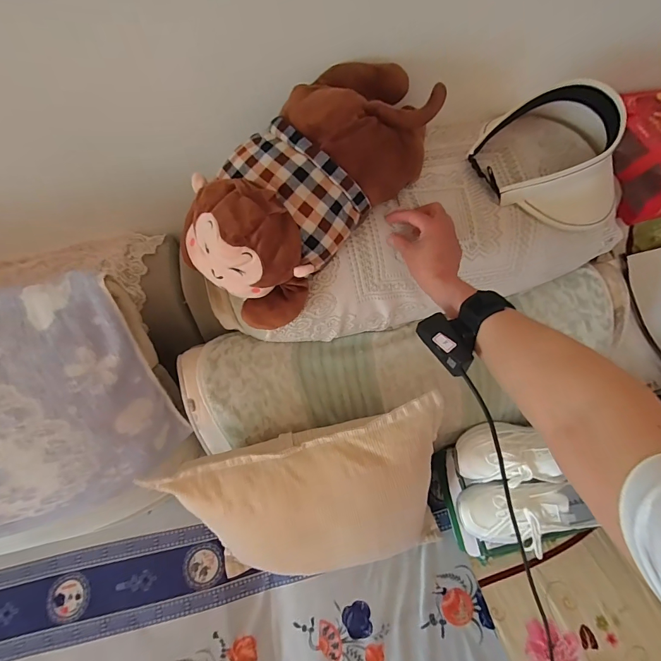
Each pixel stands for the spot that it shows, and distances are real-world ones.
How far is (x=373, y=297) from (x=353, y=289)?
0.037m

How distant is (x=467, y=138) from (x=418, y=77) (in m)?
0.250

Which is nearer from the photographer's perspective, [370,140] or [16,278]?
[370,140]

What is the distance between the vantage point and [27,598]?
2.439 ft

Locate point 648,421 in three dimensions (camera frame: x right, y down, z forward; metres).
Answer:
(0.205, 0.059, 0.237)

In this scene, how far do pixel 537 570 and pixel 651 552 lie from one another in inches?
28.56

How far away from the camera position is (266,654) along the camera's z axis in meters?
0.719

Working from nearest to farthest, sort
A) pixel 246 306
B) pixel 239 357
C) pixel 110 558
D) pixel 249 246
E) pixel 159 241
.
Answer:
pixel 249 246 → pixel 246 306 → pixel 239 357 → pixel 159 241 → pixel 110 558

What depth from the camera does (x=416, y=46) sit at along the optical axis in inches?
28.44

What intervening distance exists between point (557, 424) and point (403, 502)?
0.381m

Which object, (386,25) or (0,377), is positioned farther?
(386,25)

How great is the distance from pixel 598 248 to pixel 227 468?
71.6cm

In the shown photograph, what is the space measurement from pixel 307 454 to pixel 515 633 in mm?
576

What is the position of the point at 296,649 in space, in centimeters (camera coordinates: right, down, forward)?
(-6.6, 62.1, 71.6)

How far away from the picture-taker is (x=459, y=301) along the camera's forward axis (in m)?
0.424

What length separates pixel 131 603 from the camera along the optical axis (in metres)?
0.733

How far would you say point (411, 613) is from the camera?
720 millimetres

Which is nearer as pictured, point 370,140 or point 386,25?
point 370,140

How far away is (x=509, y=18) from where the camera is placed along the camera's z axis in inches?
25.31

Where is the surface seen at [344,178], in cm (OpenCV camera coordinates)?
(1.7, -19.0, 46.1)

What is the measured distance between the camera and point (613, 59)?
1.164 metres

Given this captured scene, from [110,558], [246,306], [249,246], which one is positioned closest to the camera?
[249,246]

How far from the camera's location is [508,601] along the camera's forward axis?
0.721 metres
